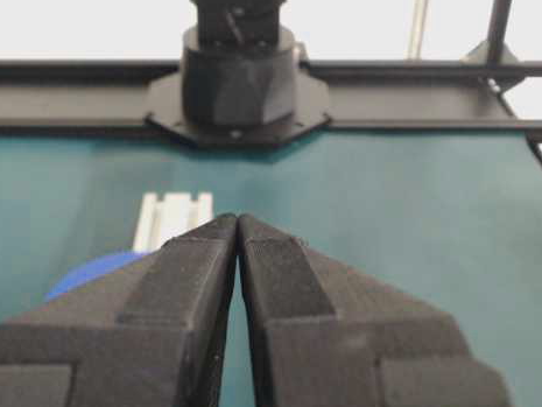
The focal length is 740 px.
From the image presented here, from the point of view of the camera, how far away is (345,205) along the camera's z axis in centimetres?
71.5

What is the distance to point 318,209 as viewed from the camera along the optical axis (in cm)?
71.0

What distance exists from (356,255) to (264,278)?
0.538 metres

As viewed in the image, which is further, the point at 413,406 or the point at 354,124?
the point at 354,124

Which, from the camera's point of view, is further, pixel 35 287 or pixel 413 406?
pixel 35 287

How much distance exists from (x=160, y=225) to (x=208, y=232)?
53.6cm

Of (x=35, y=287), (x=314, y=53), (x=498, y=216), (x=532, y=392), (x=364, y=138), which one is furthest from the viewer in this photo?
(x=314, y=53)

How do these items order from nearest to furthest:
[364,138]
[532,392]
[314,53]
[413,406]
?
[413,406] < [532,392] < [364,138] < [314,53]

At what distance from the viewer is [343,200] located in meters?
0.723

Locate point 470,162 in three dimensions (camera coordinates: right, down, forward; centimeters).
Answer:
(21.2, -4.3, 79.2)

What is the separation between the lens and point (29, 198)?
0.709m

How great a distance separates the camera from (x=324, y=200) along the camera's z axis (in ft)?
2.370

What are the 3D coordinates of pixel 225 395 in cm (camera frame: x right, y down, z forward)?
(-3.1, 13.1, 50.8)

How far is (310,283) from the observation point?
111 mm

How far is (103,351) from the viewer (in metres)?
0.090

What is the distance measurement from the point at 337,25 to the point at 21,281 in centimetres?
70.1

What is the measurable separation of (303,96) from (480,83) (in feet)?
0.827

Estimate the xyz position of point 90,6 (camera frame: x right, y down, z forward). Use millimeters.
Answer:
(-262, -285, 1066)

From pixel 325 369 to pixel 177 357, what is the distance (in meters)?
0.019

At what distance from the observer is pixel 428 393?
0.260ft

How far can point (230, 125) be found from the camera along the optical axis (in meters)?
0.808

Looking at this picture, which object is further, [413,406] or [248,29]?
[248,29]

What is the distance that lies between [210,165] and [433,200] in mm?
230
